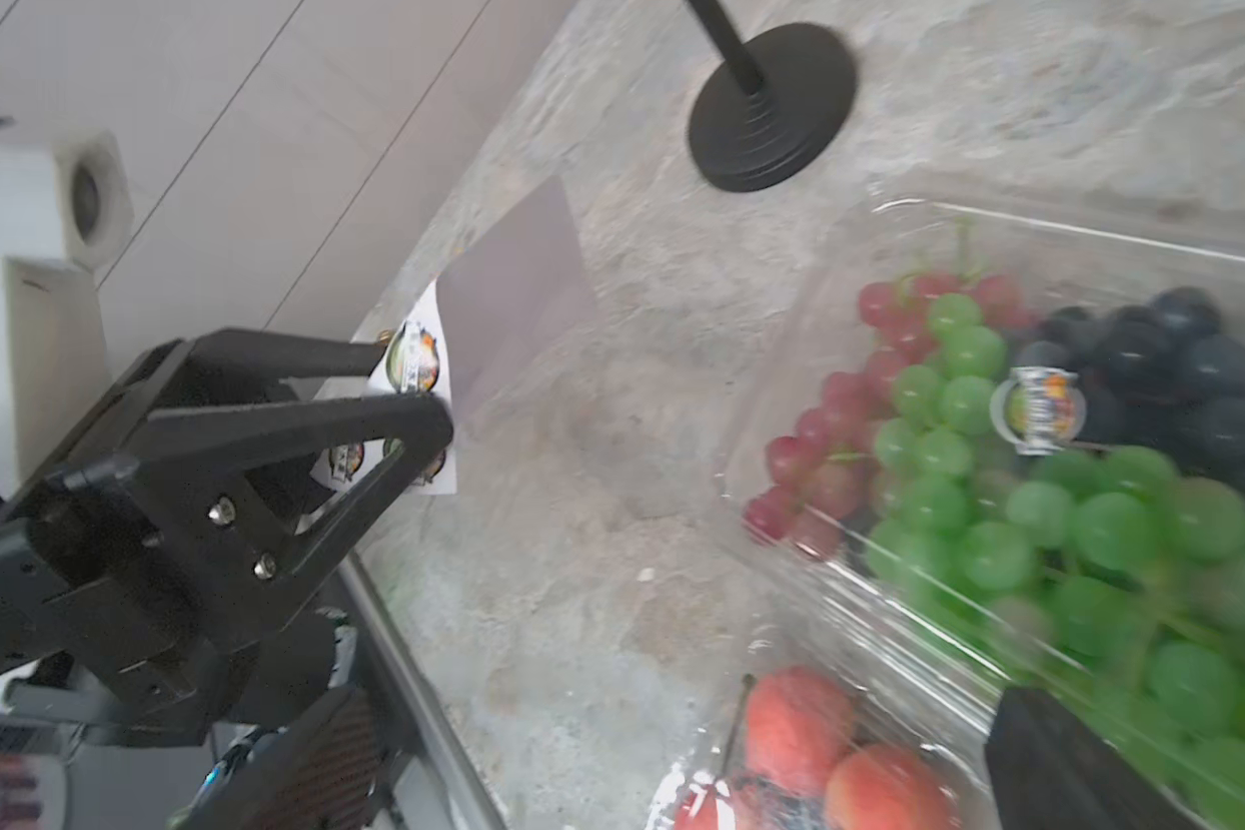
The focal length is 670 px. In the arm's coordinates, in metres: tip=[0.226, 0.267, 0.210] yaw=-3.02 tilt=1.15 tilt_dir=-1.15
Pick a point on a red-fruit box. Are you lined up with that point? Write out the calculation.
Red-fruit box: pixel (825, 793)
Spot straight below the gripper: (997, 783)
Offset right in the image ~ -0.049 m
Offset up in the image ~ -0.003 m
Image right, in the arm's axes = (cos(yaw), sin(yaw)) = (cos(-3.02), sin(-3.02)) = (-0.993, -0.121)
Image up, in the arm's axes = (-sin(yaw), cos(yaw)) = (0.121, -0.993)
Move = offset right * image right + offset up * image up = -0.049 * (-0.993, -0.121) + (-0.003) * (0.121, -0.993) = (0.048, 0.009) m
Target = tip + move = (0.226, 0.267) + (0.048, 0.009) = (0.274, 0.276) m
Length of the move = sqrt(0.048**2 + 0.009**2) = 0.049 m
Lined up (within 0.02 m)? 0.049 >= 0.02, so no
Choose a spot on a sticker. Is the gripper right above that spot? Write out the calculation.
Sticker: pixel (1039, 409)
Spot straight below the gripper: (997, 783)
Offset right in the image ~ 0.050 m
Offset up in the image ~ 0.080 m
Image right, in the arm's axes = (cos(yaw), sin(yaw)) = (cos(-3.02), sin(-3.02)) = (-0.993, -0.121)
Image up, in the arm's axes = (-sin(yaw), cos(yaw)) = (0.121, -0.993)
Move = offset right * image right + offset up * image up = 0.050 * (-0.993, -0.121) + 0.080 * (0.121, -0.993) = (-0.040, -0.085) m
Target = tip + move = (0.226, 0.267) + (-0.040, -0.085) = (0.186, 0.182) m
Length of the move = sqrt((-0.040)**2 + (-0.085)**2) = 0.094 m
Lined up (within 0.02 m)? 0.094 >= 0.02, so no
